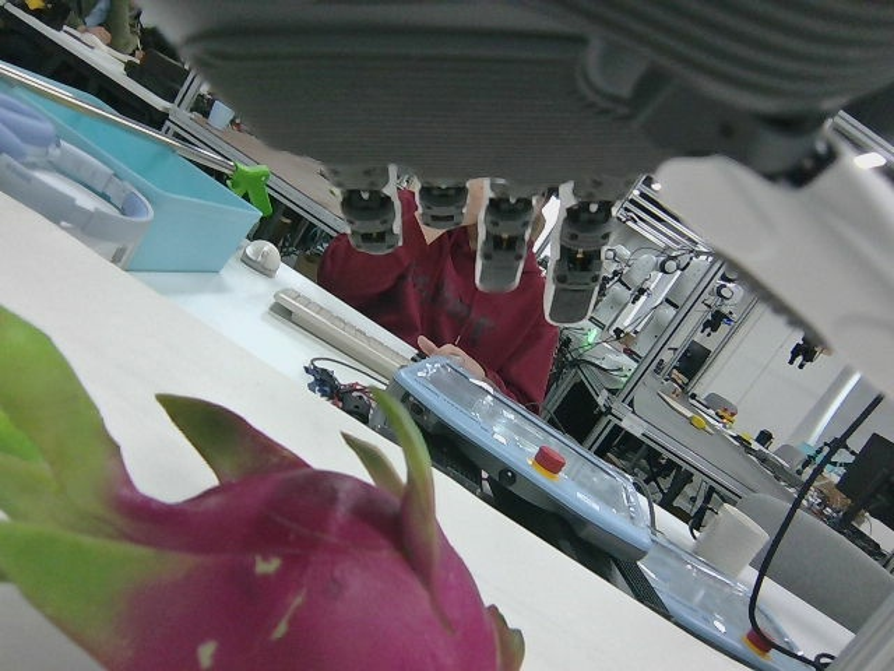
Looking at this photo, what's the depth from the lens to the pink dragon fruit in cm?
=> Somewhere near 15.8 cm.
